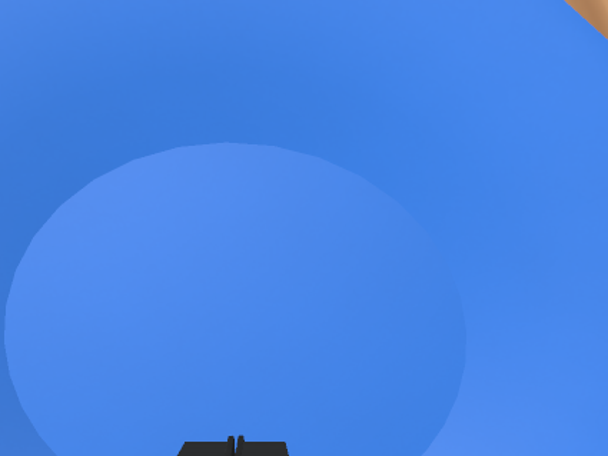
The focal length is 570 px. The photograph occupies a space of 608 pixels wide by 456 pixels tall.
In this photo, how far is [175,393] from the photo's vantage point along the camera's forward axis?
0.112 metres

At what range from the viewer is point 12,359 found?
10.8 centimetres

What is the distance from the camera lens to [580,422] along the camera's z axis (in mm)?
105

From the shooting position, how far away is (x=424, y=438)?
0.118m

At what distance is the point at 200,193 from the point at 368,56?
3.6 cm

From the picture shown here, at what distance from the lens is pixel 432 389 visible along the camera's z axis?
0.114m

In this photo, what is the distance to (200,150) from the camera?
95 mm

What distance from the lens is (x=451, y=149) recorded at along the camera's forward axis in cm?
9.0

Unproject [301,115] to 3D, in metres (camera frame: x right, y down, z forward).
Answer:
(0.000, -0.017, 0.090)

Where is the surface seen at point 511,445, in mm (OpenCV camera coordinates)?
(42, 44, 112)

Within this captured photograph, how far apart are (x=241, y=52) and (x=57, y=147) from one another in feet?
0.108

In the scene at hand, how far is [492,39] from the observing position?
7.7 cm

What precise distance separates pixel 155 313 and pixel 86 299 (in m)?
0.013
